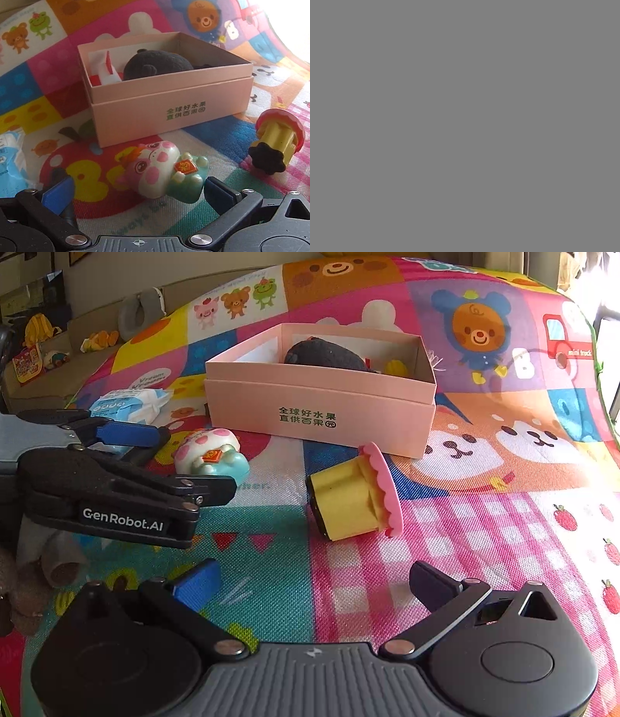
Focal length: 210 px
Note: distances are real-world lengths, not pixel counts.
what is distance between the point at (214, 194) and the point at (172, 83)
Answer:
118 millimeters.
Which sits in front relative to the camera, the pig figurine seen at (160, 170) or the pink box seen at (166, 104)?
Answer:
The pig figurine.
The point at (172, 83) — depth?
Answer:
204 millimeters.
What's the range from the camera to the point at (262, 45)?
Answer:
495 millimeters.
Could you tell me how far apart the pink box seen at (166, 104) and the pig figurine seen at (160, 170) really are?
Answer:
86 millimeters.
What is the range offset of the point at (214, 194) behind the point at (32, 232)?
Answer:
66 millimeters.
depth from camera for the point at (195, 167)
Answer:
147 millimeters.
